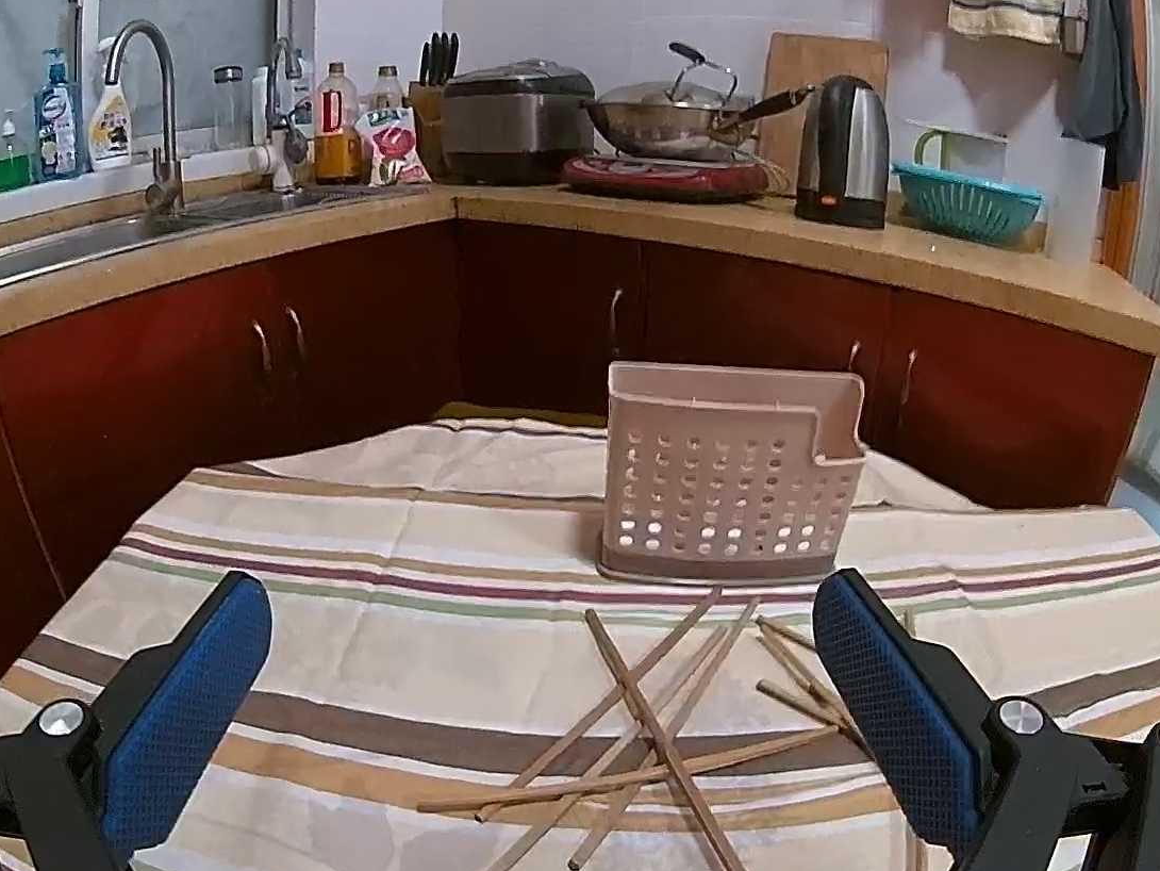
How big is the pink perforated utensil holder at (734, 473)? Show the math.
Actual span ≈ 15.5 cm
Edges: (728, 583), (739, 368)
Span in pixels = √((739 - 728)² + (583 - 368)²) = 215 px
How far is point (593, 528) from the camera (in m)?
0.518
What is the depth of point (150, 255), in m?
0.652
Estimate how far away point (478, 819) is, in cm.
27.8
